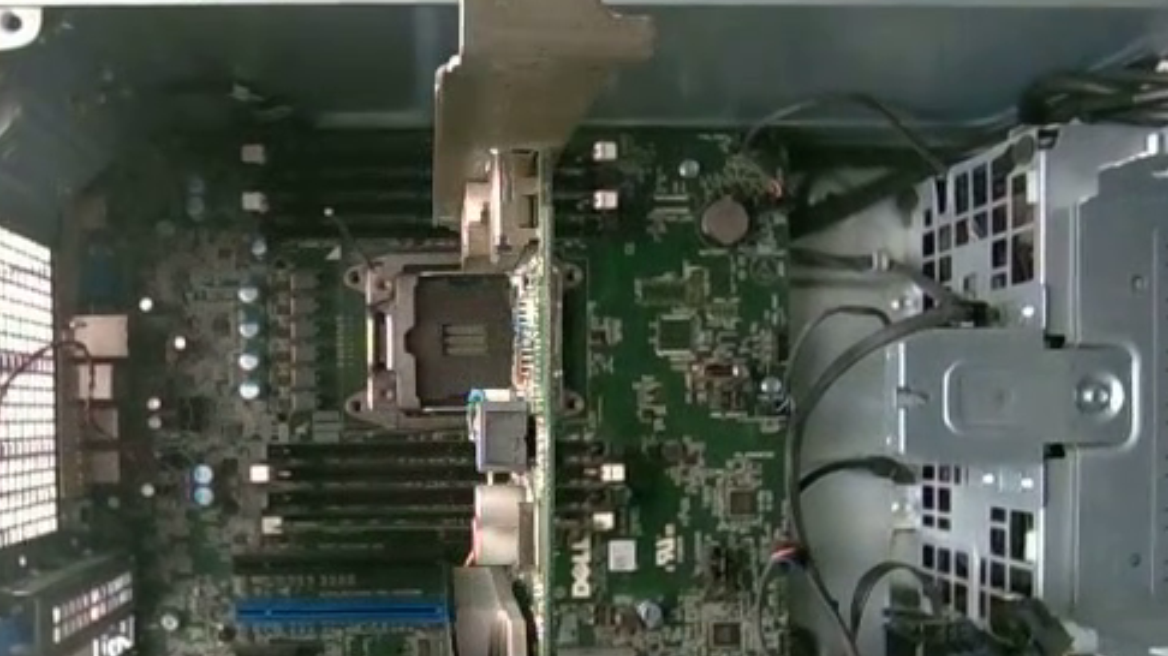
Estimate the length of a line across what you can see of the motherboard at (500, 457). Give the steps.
Physical span ~ 29.6 cm
Endpoints: (90, 470), (779, 449)
Span in pixels = sqrt((779 - 90)**2 + (470 - 449)**2) = 689 px
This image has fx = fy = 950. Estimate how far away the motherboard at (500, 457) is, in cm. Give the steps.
Distance = focal length * physical span / span in pixels = 950 * 29.6 / 689 = 40.8 cm
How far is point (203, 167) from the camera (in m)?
0.41
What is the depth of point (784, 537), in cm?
41.7
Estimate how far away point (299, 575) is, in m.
0.41
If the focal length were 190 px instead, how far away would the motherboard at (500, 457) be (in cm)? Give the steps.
Distance = focal length * physical span / span in pixels = 190 * 29.6 / 689 = 8.2 cm
